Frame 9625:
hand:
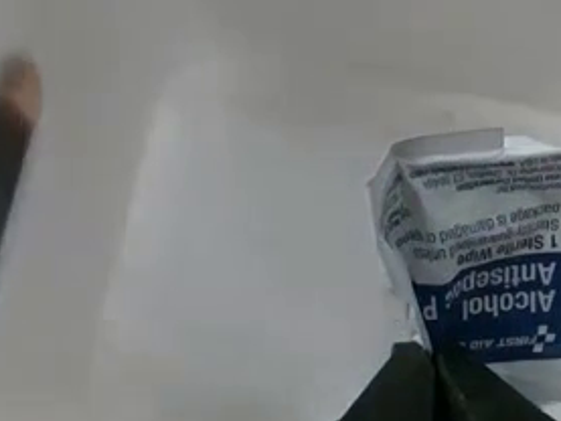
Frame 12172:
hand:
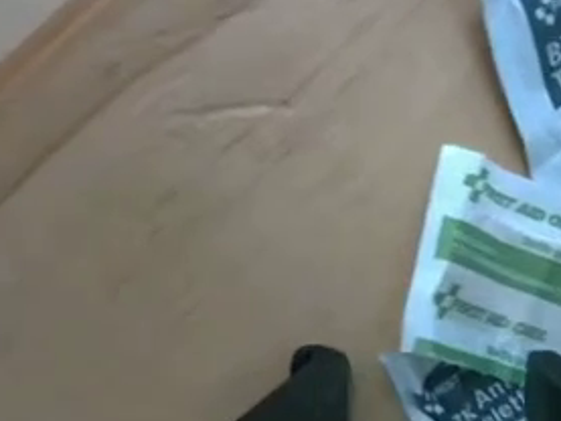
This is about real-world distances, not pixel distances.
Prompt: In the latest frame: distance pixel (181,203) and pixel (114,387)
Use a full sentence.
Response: As the crow flies, pixel (181,203) to pixel (114,387) is 0.027 m.

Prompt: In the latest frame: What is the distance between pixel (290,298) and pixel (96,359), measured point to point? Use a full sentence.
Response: As the crow flies, pixel (290,298) to pixel (96,359) is 0.028 m.

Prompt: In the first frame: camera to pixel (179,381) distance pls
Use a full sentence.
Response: Pixel (179,381) sits 0.185 m from the camera.

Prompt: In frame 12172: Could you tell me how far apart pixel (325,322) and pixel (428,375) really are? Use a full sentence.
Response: Measured point to point, pixel (325,322) and pixel (428,375) are 0.021 m apart.

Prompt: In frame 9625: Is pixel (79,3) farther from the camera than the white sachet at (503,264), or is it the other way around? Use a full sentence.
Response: Of pixel (79,3) and the white sachet at (503,264), the more remote from the camera is pixel (79,3).

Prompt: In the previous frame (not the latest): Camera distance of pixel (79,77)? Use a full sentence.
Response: From where the picture was taken, pixel (79,77) is about 0.163 m away.

